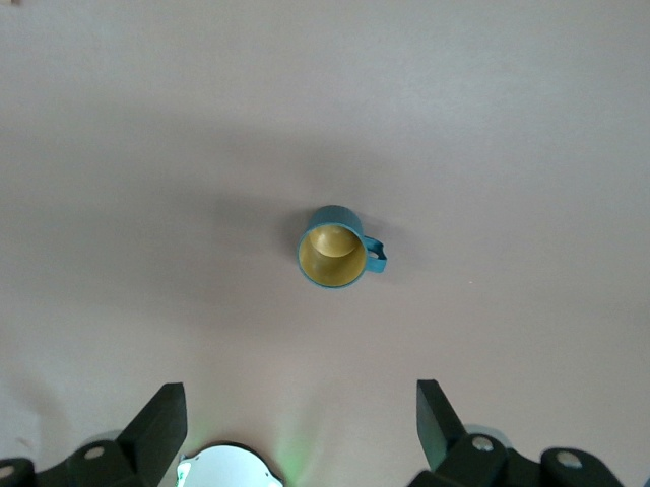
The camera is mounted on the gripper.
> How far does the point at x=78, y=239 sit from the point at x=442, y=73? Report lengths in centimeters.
54.6 cm
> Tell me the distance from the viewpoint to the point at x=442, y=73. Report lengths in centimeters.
46.2 cm
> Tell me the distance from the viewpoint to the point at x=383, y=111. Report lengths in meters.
0.481 m
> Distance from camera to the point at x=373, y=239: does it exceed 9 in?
Yep
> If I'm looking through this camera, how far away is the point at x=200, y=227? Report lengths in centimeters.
54.9 cm
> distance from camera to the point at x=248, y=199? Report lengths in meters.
0.530 m
